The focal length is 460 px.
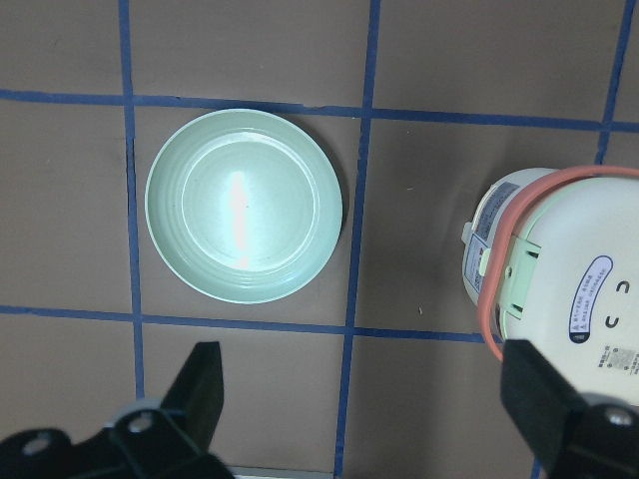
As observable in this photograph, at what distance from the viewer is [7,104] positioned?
478mm

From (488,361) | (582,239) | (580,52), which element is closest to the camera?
(582,239)

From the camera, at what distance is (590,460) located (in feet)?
0.316

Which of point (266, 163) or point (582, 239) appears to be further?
point (266, 163)

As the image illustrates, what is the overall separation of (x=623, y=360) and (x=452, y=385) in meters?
0.221

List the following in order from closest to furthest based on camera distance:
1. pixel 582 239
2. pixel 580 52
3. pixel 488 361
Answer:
pixel 582 239, pixel 580 52, pixel 488 361

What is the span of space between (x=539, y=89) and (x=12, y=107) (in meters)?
0.542

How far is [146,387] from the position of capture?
1.746 ft

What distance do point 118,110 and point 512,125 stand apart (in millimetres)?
406

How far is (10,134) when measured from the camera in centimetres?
48.4

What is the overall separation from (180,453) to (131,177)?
448 mm

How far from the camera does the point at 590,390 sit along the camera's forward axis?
33.7 centimetres

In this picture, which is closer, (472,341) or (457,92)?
(457,92)

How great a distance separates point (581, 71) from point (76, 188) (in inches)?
21.08

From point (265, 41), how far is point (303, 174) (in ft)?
0.449

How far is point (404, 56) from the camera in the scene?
46.2cm

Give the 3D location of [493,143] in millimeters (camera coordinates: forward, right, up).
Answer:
(474, 174, 98)

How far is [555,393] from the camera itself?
114 mm

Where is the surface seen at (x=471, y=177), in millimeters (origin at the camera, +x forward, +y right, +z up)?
(481, 154, 64)

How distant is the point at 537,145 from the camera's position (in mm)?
474

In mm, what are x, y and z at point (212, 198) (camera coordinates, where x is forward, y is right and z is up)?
(487, -118, 43)

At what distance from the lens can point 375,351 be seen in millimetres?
518

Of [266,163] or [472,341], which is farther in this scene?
[472,341]
